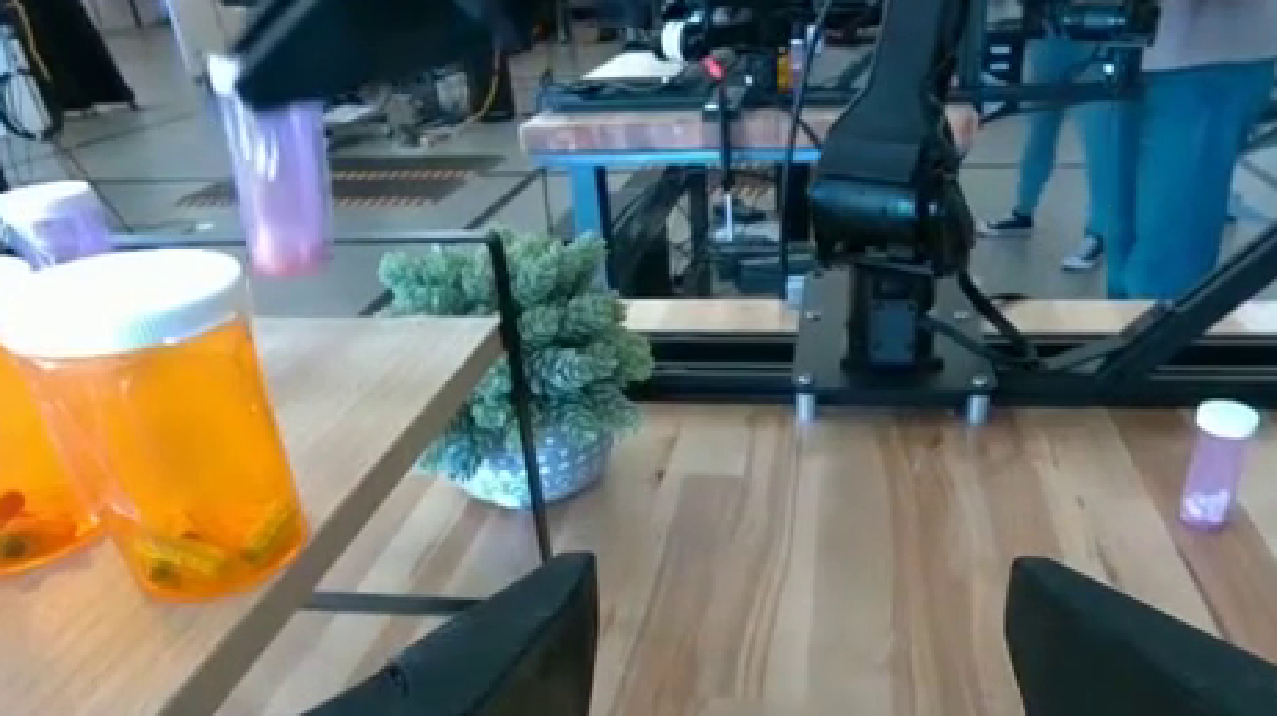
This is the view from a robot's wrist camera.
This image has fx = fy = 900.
Prompt: With only the camera's flash lighting them and equally reflective surfaces, which should I tell someone will look brighter, the pink bottle at (1225, 421) or the orange bottle at (120, 327)?
Response: the orange bottle

Prompt: Placing cropped thumbnails of the orange bottle at (120, 327) and the pink bottle at (1225, 421) side by side in their original left-to-right order, which would be at the right end, the orange bottle at (120, 327) or the pink bottle at (1225, 421)?
Response: the pink bottle

Prompt: In a mirror-image copy of this picture, where would the orange bottle at (120, 327) be relative to the pink bottle at (1225, 421): right or left?
Response: right

